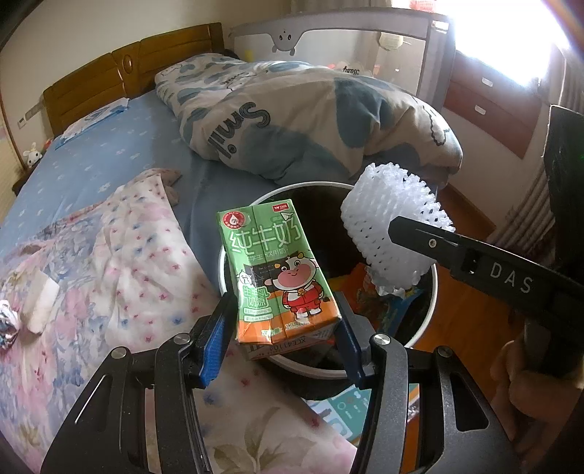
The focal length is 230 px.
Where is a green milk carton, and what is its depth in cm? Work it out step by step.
Pixel: (277, 269)
Edge pixels: (234, 286), (319, 266)
Size in the image = √((319 - 234)² + (286 - 266)²) = 87 px
Actual size ≈ 4.1 cm
Distance = focal length · actual size / size in the image = 230 · 4.1 / 87 = 10.8 cm
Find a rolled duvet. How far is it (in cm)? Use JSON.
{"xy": [310, 109], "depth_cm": 32.2}
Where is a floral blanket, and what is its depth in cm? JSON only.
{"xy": [120, 263], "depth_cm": 21.2}
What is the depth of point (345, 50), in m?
0.661
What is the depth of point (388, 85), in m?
0.357
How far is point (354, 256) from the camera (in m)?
0.298
